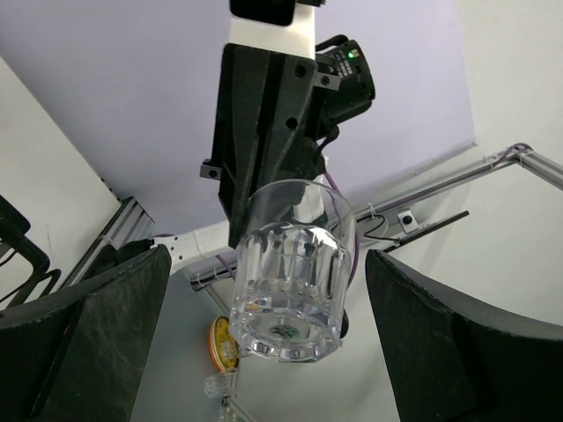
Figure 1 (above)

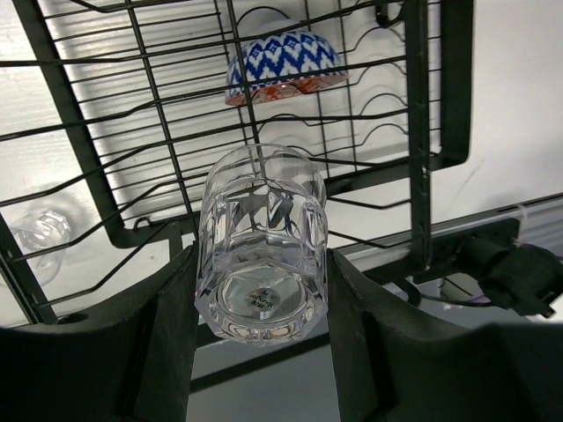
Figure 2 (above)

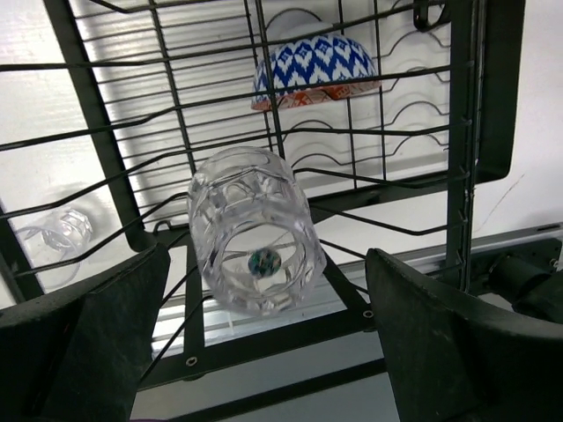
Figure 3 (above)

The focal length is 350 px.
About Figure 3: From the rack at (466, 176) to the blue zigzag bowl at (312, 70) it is 14.7 centimeters.
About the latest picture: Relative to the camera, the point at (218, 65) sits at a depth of 34.3 centimeters.
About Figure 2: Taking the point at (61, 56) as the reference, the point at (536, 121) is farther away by 19.3 centimeters.
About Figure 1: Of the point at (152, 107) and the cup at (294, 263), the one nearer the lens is the cup at (294, 263).
